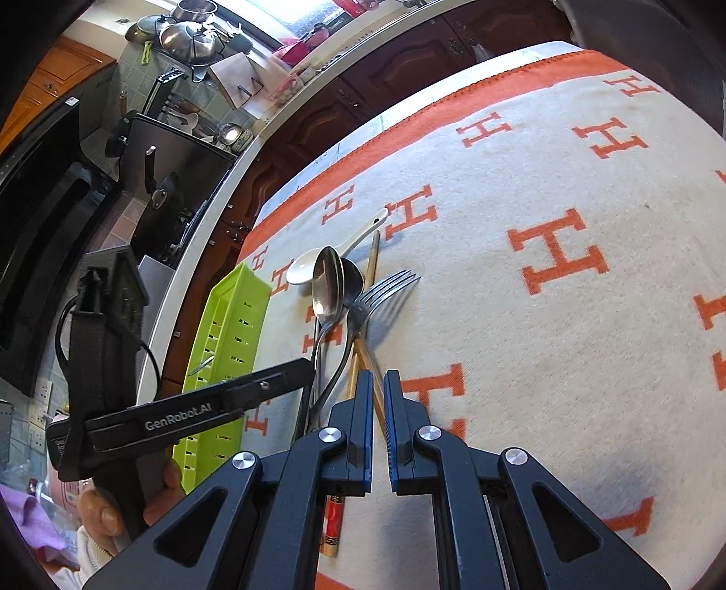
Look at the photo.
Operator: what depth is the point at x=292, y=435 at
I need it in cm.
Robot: 19.3
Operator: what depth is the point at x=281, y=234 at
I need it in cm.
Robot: 37.4
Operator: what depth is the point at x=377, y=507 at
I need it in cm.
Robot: 12.7
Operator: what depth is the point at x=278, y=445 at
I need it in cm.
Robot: 20.0
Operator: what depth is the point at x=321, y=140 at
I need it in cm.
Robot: 81.3
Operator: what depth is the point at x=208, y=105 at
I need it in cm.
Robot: 74.1
